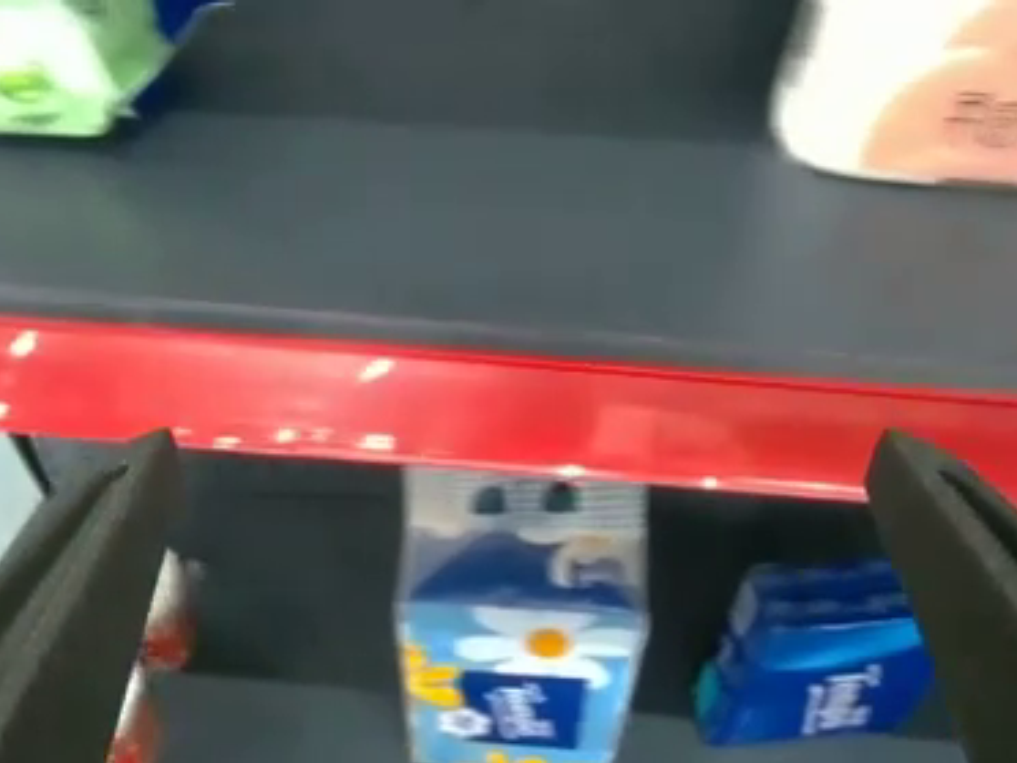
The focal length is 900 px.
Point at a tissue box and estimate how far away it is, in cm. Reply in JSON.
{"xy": [523, 597], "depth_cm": 48.9}
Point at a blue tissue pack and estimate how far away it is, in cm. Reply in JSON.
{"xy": [821, 671], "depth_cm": 57.9}
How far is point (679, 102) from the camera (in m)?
0.411
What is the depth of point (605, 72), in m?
0.431
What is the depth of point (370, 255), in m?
0.322
